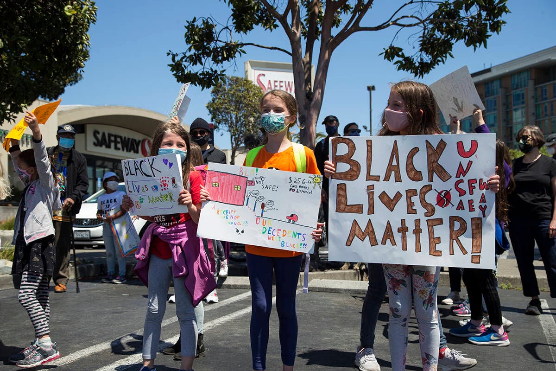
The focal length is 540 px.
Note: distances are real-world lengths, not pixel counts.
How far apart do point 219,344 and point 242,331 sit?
1.60 ft

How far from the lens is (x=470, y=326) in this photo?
5.13 meters

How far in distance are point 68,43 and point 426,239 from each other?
944cm

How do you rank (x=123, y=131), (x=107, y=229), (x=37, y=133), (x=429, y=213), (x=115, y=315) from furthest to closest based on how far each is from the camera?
(x=123, y=131) → (x=107, y=229) → (x=115, y=315) → (x=37, y=133) → (x=429, y=213)

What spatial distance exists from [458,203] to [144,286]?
619 centimetres

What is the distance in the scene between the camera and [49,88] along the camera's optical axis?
1603 cm

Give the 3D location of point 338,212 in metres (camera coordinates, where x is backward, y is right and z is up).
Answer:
(-3.57, 0.41, -0.18)

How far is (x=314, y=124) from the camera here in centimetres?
962

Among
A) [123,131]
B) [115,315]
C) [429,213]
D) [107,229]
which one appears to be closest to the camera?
[429,213]

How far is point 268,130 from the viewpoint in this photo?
12.4ft

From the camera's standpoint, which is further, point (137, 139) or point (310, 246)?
point (137, 139)

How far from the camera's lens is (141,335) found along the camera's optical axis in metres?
5.07

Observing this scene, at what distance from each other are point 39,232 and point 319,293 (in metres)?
4.04

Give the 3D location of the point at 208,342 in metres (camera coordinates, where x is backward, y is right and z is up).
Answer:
(-4.83, -0.63, -1.41)

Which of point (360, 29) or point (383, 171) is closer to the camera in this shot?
point (383, 171)

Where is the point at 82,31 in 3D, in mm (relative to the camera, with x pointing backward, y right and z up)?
(-10836, -3959, 3106)

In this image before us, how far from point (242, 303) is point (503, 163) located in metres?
3.42

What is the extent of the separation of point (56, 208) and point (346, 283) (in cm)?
422

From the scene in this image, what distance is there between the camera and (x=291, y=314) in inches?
141

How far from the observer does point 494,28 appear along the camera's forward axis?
10.0 metres

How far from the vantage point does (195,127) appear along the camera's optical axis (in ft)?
20.8

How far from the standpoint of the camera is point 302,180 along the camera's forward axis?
364cm

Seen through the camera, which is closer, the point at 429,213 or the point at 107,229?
the point at 429,213
